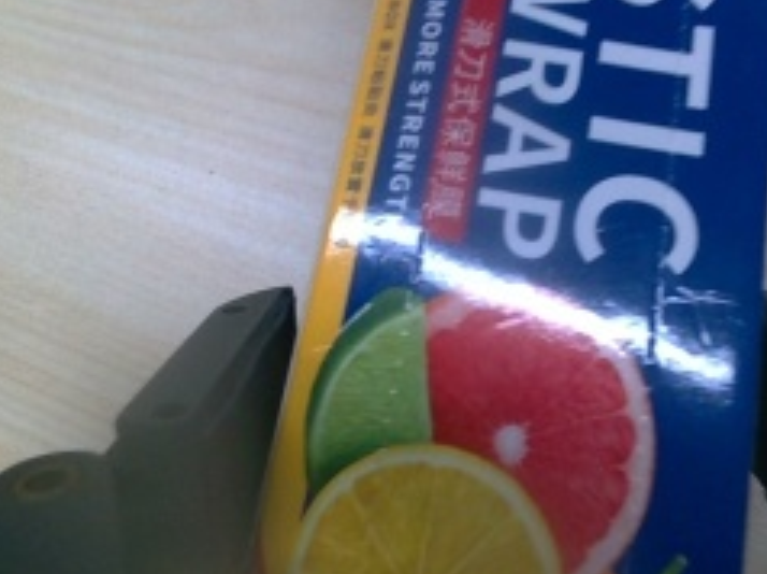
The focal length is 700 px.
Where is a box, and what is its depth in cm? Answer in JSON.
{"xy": [504, 533], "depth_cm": 6.2}
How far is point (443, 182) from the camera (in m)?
0.083
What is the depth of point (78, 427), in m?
0.132
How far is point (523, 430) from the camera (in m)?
0.075
